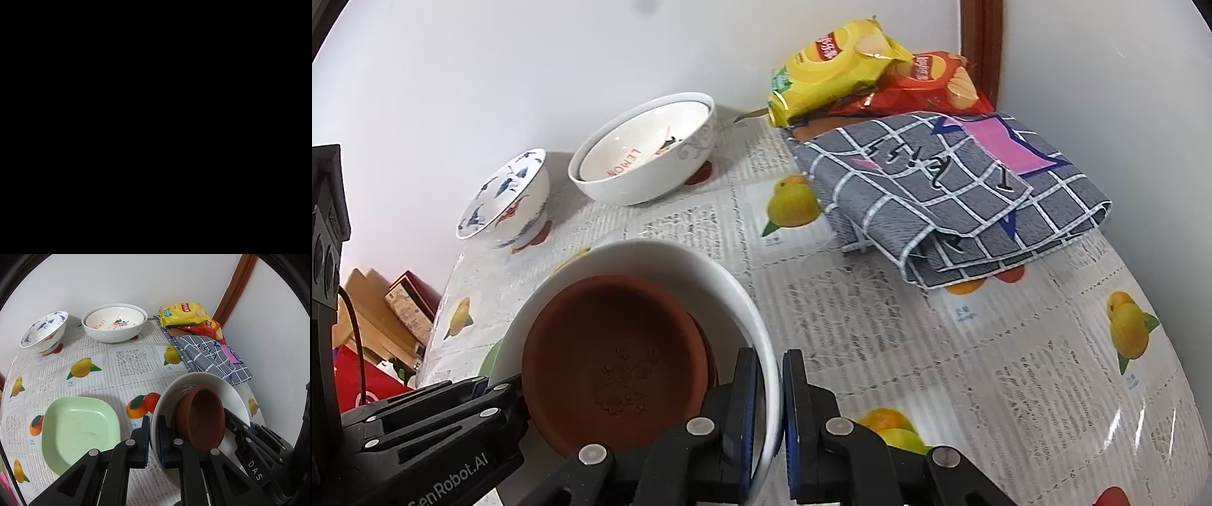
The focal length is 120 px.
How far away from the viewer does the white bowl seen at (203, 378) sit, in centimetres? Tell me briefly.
Close to 12.0 cm.
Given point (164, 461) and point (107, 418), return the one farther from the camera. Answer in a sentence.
It would be point (107, 418).
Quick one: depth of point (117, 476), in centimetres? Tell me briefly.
Around 4.7 cm.
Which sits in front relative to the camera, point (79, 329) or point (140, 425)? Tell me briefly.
Closer: point (140, 425)
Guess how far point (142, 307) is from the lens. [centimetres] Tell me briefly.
Roughly 39.0 cm from the viewpoint.
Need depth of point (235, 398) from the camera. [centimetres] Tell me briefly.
Somewhere near 12.2 cm.
